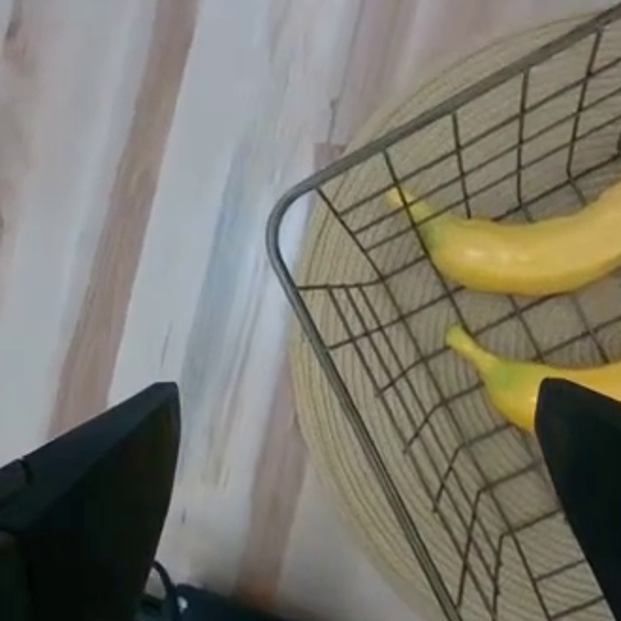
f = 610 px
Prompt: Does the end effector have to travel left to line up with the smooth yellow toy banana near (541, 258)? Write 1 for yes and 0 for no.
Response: 0

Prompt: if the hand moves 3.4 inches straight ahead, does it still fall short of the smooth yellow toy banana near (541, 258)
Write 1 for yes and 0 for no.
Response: 1

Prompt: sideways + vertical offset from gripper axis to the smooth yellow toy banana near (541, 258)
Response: right 4.2 inches / down 1.0 inches

